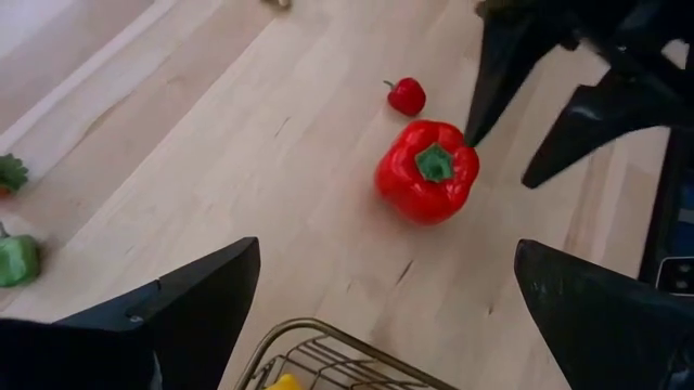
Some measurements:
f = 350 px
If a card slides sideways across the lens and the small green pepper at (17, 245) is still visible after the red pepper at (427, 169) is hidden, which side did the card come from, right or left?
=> Right.
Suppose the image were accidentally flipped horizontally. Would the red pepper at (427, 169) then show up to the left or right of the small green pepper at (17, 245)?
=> Left.
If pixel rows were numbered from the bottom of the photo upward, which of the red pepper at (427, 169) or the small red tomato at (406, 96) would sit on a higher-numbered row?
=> The small red tomato.
